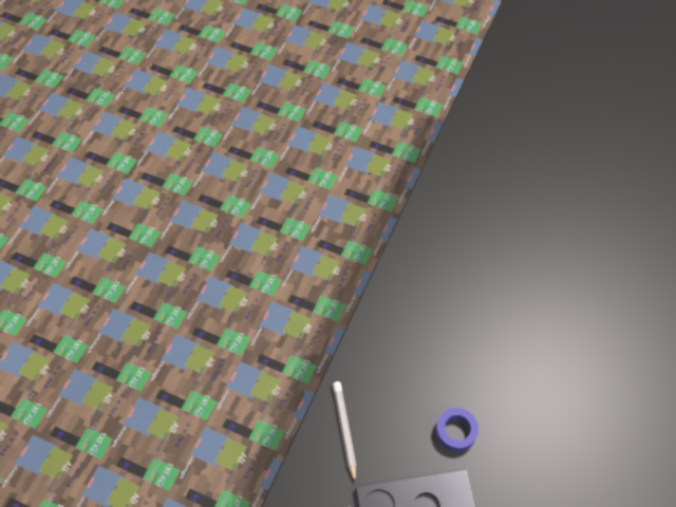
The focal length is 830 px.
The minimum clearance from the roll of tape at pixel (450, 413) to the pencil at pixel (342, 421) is 10 cm.
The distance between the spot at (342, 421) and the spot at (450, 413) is 13 cm.
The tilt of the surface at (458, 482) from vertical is 90 degrees.
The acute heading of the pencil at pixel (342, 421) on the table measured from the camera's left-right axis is 80 degrees.
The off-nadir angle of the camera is 30 degrees.
